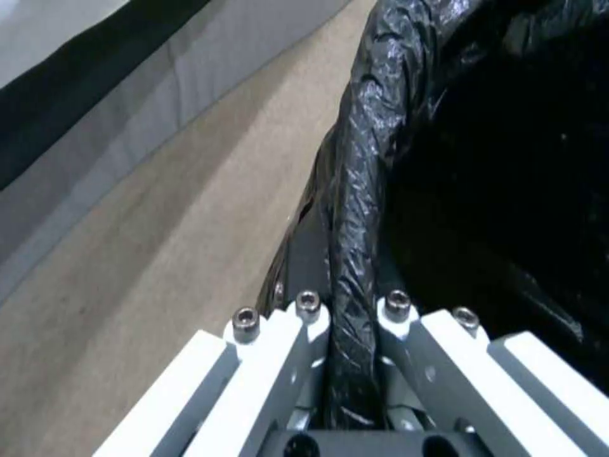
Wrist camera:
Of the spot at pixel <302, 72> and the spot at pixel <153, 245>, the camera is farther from the spot at pixel <302, 72>.
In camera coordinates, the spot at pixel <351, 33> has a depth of 80.0cm.
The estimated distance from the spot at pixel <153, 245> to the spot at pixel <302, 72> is 43.7cm.
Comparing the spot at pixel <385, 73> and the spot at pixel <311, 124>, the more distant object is the spot at pixel <311, 124>.
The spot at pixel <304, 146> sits 61.8cm from the camera.
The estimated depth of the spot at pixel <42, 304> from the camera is 42.0cm.
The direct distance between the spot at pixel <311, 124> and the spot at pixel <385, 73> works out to 53.6cm.
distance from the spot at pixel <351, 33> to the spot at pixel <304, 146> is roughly 33.5cm
